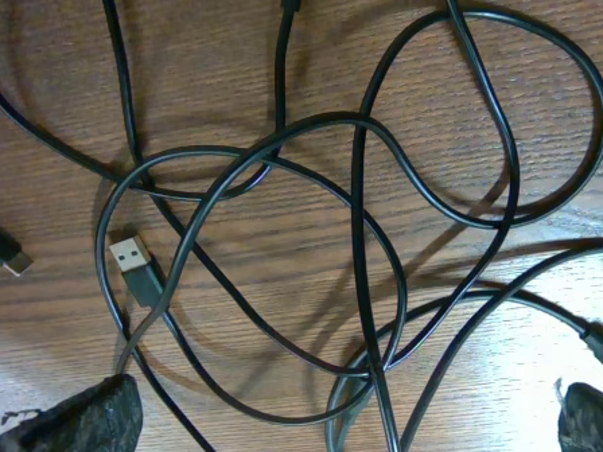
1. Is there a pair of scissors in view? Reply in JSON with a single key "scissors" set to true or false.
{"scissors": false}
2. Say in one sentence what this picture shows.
Several black cables lie tangled on a brown wood-grain surface, with the tips of a gripper showing at the lower corners.
3. How far apart are the jaw tips and the silver-tipped plug near x=133, y=262 in cm?
12.7 cm
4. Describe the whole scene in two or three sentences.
Black cables loop and cross over one another on a brown wood-grain surface. A USB plug with a silver metal end lies among them on the left, and another connector pokes in at the left edge. Dark, wrinkled gripper tips show at the lower left and lower right, and bright light reflects off the surface on the right.
